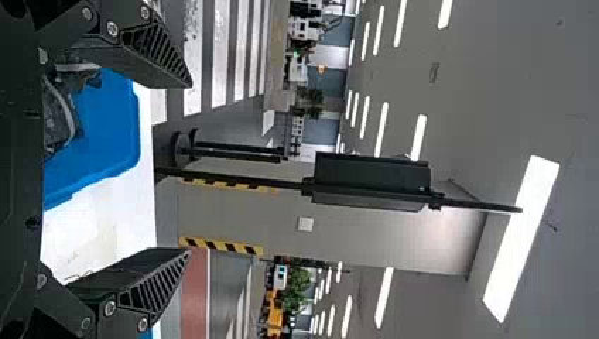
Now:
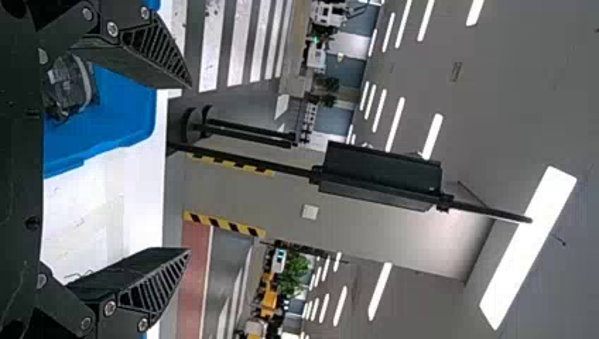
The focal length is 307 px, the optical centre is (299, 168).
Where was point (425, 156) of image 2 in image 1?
[414, 157]
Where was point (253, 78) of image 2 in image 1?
[237, 97]
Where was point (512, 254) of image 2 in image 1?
[508, 246]
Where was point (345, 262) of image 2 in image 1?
[347, 271]
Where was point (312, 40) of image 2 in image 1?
[292, 54]
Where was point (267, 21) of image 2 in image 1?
[246, 41]
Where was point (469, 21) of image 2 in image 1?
[441, 24]
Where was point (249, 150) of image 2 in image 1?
[239, 168]
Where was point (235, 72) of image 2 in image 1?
[218, 93]
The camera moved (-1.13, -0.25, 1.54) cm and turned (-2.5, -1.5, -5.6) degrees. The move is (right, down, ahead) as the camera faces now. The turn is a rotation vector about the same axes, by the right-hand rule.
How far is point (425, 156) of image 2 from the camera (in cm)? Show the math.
In image 1: (414, 157)
Lens distortion: small
Without the rotation = (414, 157) rotated by (2.5, 1.5, 5.6) degrees = (425, 155)
Disparity in y = 155 - 156 = -1 px, too small to triangulate
Depth: about 442.4 cm
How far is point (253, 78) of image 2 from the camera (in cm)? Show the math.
In image 1: (237, 97)
Lens distortion: small
Without the rotation = (237, 97) rotated by (2.5, 1.5, 5.6) degrees = (253, 78)
Disparity in x = 253 - 253 = 0 px, too small to triangulate
Depth: about 436.9 cm
